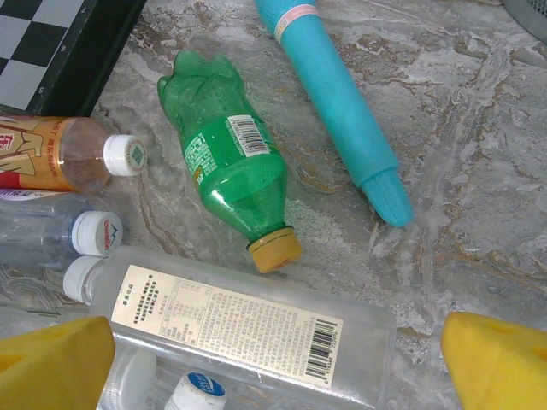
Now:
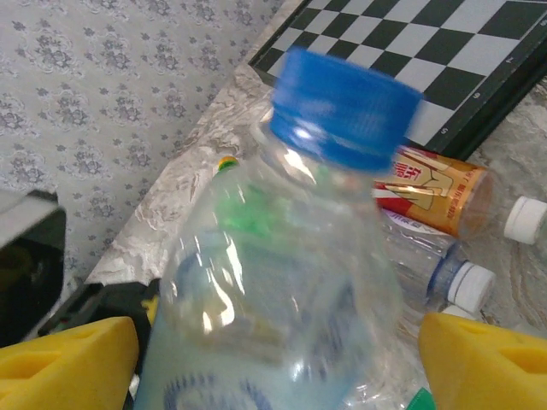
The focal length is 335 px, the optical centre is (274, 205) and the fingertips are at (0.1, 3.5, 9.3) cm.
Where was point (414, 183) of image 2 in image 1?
[9, 151]
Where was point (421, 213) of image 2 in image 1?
[32, 180]
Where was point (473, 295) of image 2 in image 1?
[90, 240]
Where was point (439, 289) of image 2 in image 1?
[65, 247]
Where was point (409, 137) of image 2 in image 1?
[7, 104]
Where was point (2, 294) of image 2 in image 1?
out of view
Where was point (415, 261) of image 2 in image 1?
[20, 229]
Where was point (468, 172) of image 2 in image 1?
[56, 125]
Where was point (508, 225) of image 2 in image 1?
[106, 163]
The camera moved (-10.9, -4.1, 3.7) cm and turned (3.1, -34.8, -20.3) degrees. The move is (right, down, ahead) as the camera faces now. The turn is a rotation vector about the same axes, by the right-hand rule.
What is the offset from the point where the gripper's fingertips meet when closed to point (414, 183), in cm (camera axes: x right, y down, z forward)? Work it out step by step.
In image 1: (9, 151)
Lens distortion: small
With the camera's turn undone = (9, 151) rotated by (-3.1, 34.8, 20.3) degrees = (274, 140)
Parallax in x = 274 - 414 = -140 px
Pixels from centre = 274 - 274 = 0 px
Depth = (focal length * move right - pixels from centre * move ahead) / parallax = (335 * (-10.9) - 0 * 3.7) / (-140) = (-3651.5 - 0) / (-140) = -3651.5 / (-140) = 26.1 cm
Right of the camera = (x - centre x) * depth / focal length = (414 - 274) * 26.1 / 335 = 10.9 cm
Down from the camera = (y - centre y) * depth / focal length = (183 - 205) * 26.1 / 335 = -1.7 cm
From the fingertips = (right, down, depth) - fingertips = (10.9, -1.7, 26.1) - (0.1, 3.5, 9.3) = (10.8, -5.2, 16.8) cm
If I closed now, would that point be between the fingertips? no
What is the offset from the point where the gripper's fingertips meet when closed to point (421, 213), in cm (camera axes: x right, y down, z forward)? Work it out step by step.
In image 1: (32, 180)
Lens distortion: small
With the camera's turn undone = (32, 180) rotated by (-3.1, 34.8, 20.3) degrees = (280, 167)
Parallax in x = 280 - 421 = -141 px
Pixels from centre = 280 - 274 = 6 px
Depth = (focal length * move right - pixels from centre * move ahead) / parallax = (335 * (-10.9) - 6 * 3.7) / (-141) = (-3651.5 - 22.2) / (-141) = -3673.7 / (-141) = 26.1 cm
Right of the camera = (x - centre x) * depth / focal length = (421 - 274) * 26.1 / 335 = 11.5 cm
Down from the camera = (y - centre y) * depth / focal length = (213 - 205) * 26.1 / 335 = 0.6 cm
From the fingertips = (right, down, depth) - fingertips = (11.5, 0.6, 26.1) - (0.1, 3.5, 9.3) = (11.4, -2.9, 16.8) cm
If I closed now, would that point be between the fingertips? no
